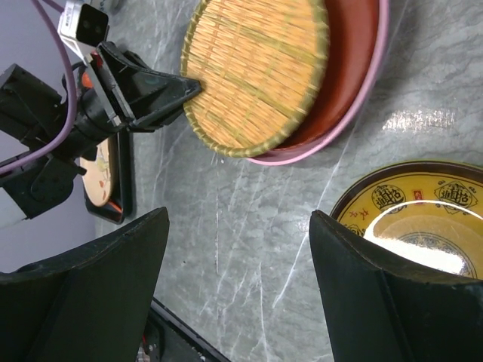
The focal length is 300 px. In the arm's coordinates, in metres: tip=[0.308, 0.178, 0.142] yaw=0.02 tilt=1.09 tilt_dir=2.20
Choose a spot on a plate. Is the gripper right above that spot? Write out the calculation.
Plate: pixel (418, 209)
Where the gripper would land: (349, 197)
Offset right in the picture ~ 0.044 m
Offset up in the picture ~ -0.005 m
Picture right, in the arm's axes = (cos(yaw), sin(yaw)) = (cos(0.02), sin(0.02)) = (1.000, 0.020)
Picture up, in the arm's axes = (-sin(yaw), cos(yaw)) = (-0.020, 1.000)
Move = offset right * picture right + offset up * picture up = 0.044 * (1.000, 0.020) + (-0.005) * (-0.020, 1.000) = (0.044, -0.004) m
Goal = tip + move = (0.308, 0.178) + (0.044, -0.004) = (0.352, 0.174) m
Distance to move = sqrt(0.044**2 + (-0.004)**2) = 0.044 m
Lined up (within 0.02 m)? 0.044 >= 0.02, so no
